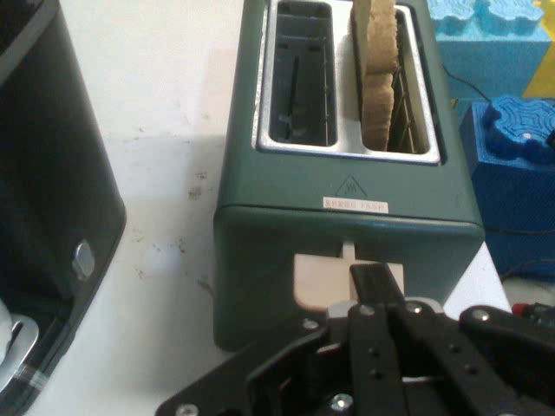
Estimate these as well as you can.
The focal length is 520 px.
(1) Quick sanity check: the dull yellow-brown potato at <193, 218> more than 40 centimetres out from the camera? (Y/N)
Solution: I'd need a view that shows the dull yellow-brown potato, and this one doesn't.
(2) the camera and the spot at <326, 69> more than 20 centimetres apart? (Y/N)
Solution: Y.
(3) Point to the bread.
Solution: <377, 61>
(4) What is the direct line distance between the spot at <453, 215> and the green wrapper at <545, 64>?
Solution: I can't answer that: there isn't a green wrapper in the photo.
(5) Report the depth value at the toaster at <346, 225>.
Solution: 23.6 centimetres.
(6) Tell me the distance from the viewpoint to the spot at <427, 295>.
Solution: 27.8 centimetres.
